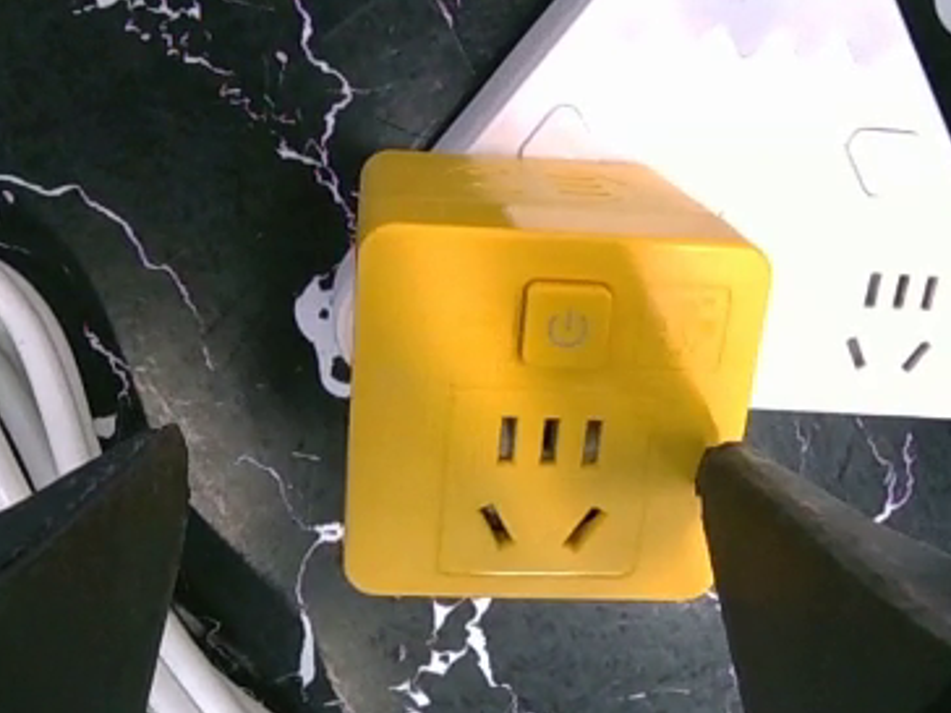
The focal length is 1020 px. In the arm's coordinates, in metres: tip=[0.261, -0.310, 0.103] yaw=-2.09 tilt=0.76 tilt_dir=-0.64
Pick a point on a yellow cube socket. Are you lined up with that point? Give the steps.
Yellow cube socket: at (560, 317)
Spot straight below the gripper: (450, 452)
Error right in the picture ~ 0.014 m
Error up in the picture ~ 0.020 m
Picture right, in the arm's axes = (cos(yaw), sin(yaw)) = (cos(-2.09), sin(-2.09)) = (-0.496, -0.868)
Picture up, in the arm's axes = (-sin(yaw), cos(yaw)) = (0.868, -0.496)
Move = error right * picture right + error up * picture up = 0.014 * (-0.496, -0.868) + 0.020 * (0.868, -0.496) = (0.010, -0.022) m
Target = tip + move = (0.261, -0.310) + (0.010, -0.022) = (0.271, -0.332) m
Distance to move = sqrt(0.010**2 + (-0.022)**2) = 0.024 m
Lined up (within 0.02 m)? 0.024 >= 0.02, so no
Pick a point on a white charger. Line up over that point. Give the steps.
White charger: at (730, 50)
Spot straight below the gripper: (450, 452)
Error right in the picture ~ 0.057 m
Error up in the picture ~ 0.066 m
Picture right, in the arm's axes = (cos(yaw), sin(yaw)) = (cos(-2.09), sin(-2.09)) = (-0.496, -0.868)
Picture up, in the arm's axes = (-sin(yaw), cos(yaw)) = (0.868, -0.496)
Move = error right * picture right + error up * picture up = 0.057 * (-0.496, -0.868) + 0.066 * (0.868, -0.496) = (0.029, -0.082) m
Target = tip + move = (0.261, -0.310) + (0.029, -0.082) = (0.290, -0.392) m
Distance to move = sqrt(0.029**2 + (-0.082)**2) = 0.087 m
Lined up already (within 0.02 m)? 0.087 >= 0.02, so no
